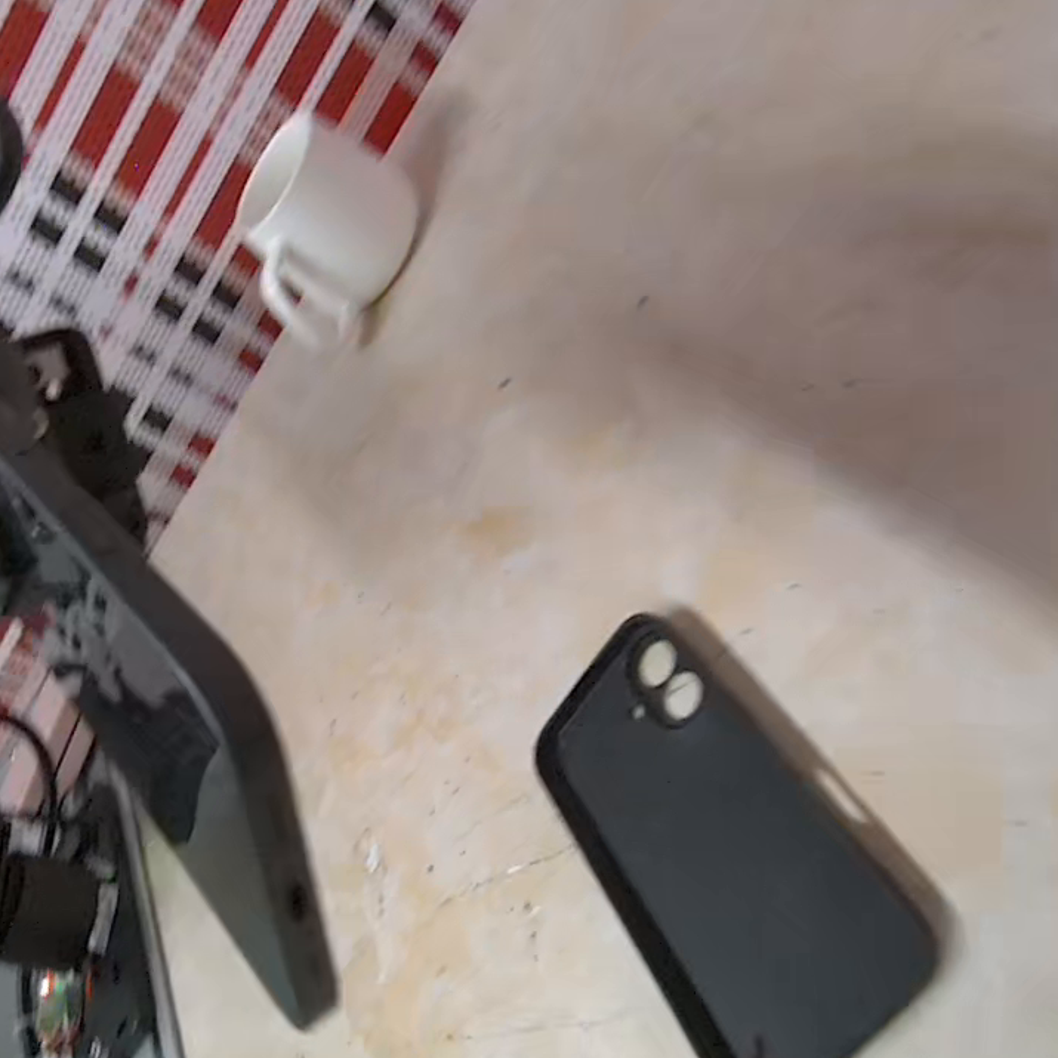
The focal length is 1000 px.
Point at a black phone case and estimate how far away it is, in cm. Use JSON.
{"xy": [787, 944], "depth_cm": 28.8}
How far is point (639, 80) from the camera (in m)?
0.507
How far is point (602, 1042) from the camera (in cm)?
32.4
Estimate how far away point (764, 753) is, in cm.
31.4
